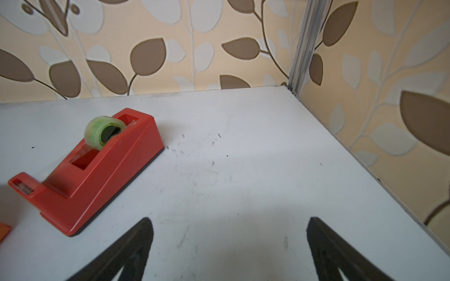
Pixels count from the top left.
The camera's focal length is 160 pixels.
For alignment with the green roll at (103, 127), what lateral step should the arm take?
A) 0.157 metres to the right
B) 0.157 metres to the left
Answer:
B)
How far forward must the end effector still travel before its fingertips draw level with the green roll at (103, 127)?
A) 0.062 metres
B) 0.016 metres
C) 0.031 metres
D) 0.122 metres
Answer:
D)
